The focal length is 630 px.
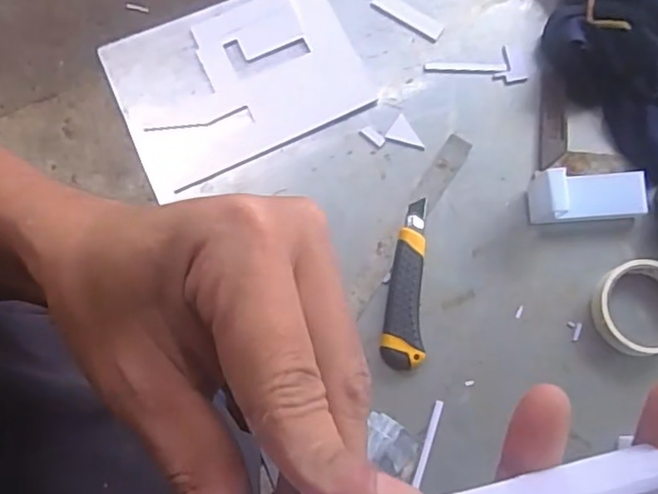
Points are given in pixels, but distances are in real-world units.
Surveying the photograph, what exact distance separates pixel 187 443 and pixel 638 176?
60.7 centimetres

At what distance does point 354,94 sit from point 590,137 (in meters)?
0.252

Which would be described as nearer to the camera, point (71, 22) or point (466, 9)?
point (466, 9)

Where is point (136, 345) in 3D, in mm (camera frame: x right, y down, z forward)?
(-50, 26, 164)

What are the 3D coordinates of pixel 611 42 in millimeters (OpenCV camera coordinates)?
(292, -209, 677)

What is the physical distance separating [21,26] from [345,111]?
45.25 inches

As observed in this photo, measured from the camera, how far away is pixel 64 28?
150.2cm

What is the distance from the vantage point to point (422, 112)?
2.240ft

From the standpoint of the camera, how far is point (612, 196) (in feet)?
2.103

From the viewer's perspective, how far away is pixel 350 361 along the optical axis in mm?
161

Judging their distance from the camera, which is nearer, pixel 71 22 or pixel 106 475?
pixel 106 475

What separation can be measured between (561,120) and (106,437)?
0.572m

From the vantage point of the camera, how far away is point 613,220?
0.658 meters

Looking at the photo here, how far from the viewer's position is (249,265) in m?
0.152

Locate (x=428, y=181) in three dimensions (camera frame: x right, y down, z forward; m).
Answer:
(0.103, -0.067, 0.663)

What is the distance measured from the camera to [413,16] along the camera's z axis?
0.718 metres

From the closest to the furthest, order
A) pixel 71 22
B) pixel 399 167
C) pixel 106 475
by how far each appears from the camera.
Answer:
pixel 106 475
pixel 399 167
pixel 71 22

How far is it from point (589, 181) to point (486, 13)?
224 mm

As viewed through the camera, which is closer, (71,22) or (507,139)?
(507,139)

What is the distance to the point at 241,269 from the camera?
15.2cm

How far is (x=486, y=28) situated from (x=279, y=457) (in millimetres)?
669

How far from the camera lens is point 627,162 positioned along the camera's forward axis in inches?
26.43

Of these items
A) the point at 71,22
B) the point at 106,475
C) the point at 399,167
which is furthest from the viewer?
the point at 71,22
